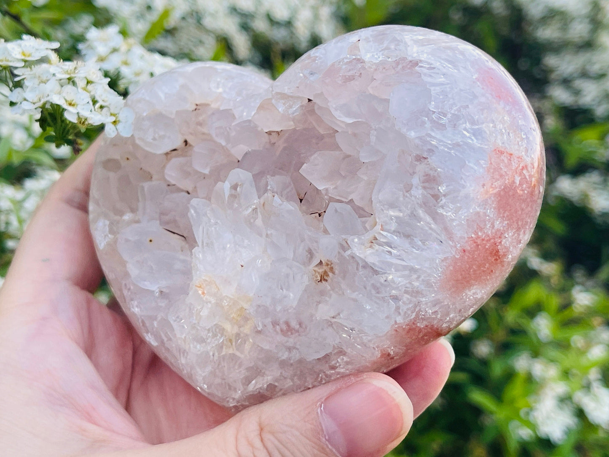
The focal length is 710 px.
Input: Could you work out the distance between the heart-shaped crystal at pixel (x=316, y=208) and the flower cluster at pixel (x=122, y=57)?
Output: 6.9 cm
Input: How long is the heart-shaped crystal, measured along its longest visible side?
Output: 10.5 cm
